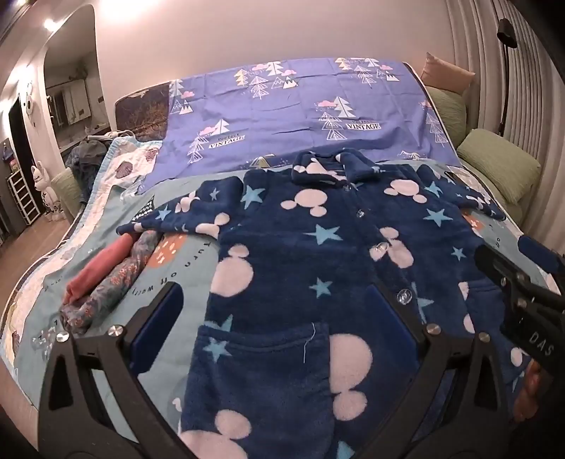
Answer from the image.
**From the camera, how far is the spot at (203,385) in inches? Roughly is fine. Number only.**
5

**depth from camera for the spot at (136,355)
Measure in inches. Roughly is fine. Number only.**
2

**Please report the distance between the lens and the spot at (156,275). Measure in inches. Roughly is fine. Number only.**
12

**depth from camera for the spot at (296,61)
Measure in inches. Roughly is fine. Number only.**
40

**How far into the scene is the spot at (224,174), counting from the camera in inches? Roughly is fine. Number only.**
24

**Quick one: depth of the spot at (382,245) in inches? Roughly is fine. Number only.**
10

